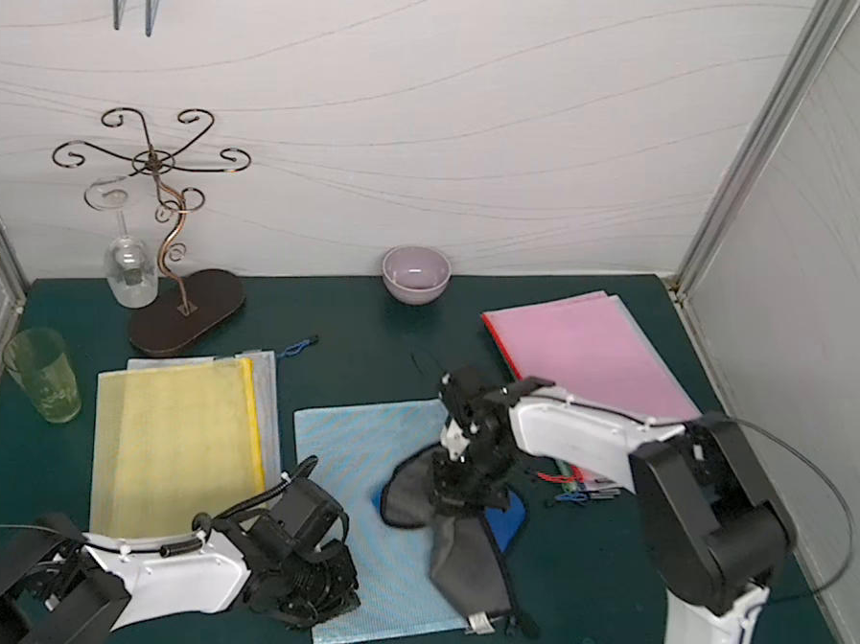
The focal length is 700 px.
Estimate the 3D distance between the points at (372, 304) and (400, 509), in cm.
42.8
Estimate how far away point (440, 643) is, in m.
0.85
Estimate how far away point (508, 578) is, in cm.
88.9
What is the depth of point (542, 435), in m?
0.70
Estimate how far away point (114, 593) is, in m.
0.47
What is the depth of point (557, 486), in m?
0.99
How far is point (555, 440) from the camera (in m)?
0.67
